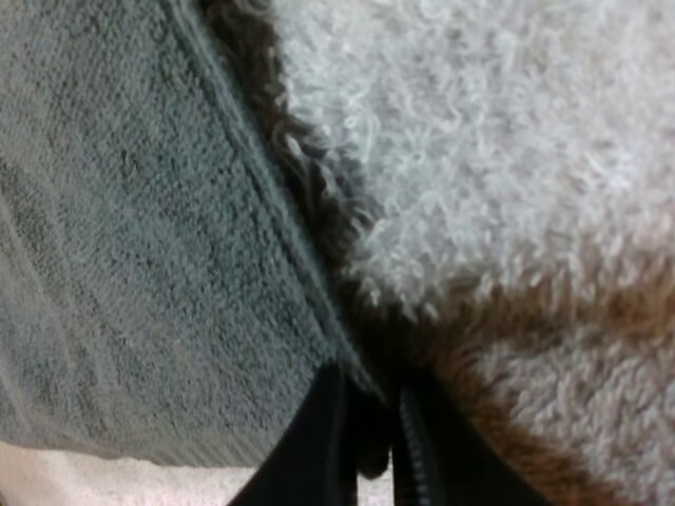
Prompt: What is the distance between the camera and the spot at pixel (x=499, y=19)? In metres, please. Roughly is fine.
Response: approx. 0.07 metres

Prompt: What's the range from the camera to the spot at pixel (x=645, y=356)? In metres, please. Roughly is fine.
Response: approx. 0.08 metres

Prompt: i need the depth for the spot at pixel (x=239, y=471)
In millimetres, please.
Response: approx. 174 millimetres

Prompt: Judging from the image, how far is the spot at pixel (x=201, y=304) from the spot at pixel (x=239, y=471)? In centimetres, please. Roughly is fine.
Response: approx. 6 centimetres

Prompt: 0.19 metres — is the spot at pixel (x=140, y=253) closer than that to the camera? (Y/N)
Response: Y

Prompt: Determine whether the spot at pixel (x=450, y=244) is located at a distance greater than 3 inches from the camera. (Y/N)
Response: Y

